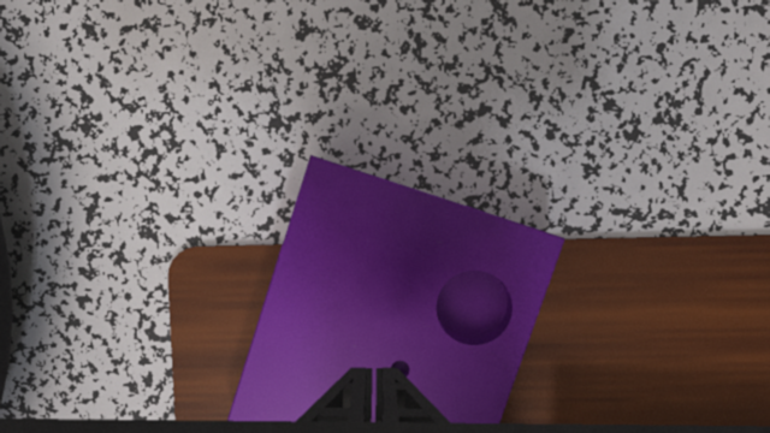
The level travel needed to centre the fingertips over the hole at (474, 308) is 0.031 meters.
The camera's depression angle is 86°.
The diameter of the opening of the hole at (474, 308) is 0.023 meters.
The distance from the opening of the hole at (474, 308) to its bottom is 0.007 meters.
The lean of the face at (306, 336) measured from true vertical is 90°.
